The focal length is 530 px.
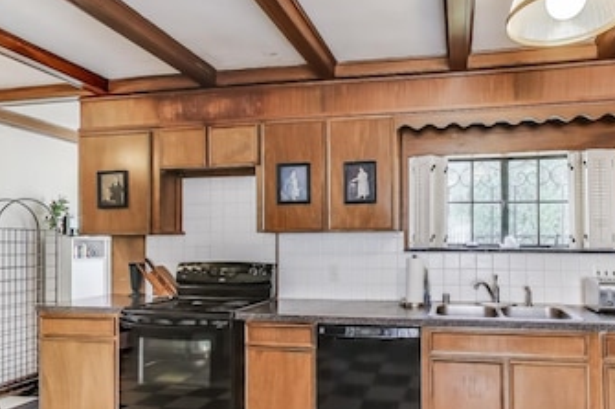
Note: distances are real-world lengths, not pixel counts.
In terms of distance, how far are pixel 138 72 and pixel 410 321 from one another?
2.54m

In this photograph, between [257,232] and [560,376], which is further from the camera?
[257,232]

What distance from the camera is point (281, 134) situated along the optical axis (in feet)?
12.1

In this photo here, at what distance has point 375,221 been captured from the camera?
3.47m

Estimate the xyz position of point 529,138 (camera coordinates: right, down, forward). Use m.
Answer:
(1.46, -0.42, 3.44)

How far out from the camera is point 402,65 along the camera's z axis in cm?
346

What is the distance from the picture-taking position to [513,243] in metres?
3.37

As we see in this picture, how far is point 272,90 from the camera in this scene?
374cm

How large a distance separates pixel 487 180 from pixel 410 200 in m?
0.52

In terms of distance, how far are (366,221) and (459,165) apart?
74cm

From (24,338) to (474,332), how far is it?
4216mm

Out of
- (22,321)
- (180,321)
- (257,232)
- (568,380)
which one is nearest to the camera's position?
(568,380)

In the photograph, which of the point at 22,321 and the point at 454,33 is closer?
the point at 454,33

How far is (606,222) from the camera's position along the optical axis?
321 cm

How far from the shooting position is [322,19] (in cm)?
294

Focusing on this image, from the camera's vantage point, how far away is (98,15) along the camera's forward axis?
2778mm

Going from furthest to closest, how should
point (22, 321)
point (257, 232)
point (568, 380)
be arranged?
point (22, 321) → point (257, 232) → point (568, 380)

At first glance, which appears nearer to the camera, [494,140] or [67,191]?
[494,140]

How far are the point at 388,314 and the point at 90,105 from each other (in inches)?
107

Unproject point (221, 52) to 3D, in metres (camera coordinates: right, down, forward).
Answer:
(-0.52, -0.92, 3.44)

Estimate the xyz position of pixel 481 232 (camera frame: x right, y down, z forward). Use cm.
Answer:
(117, 19, 346)

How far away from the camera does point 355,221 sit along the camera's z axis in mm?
3508

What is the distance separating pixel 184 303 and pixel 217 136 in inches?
46.7
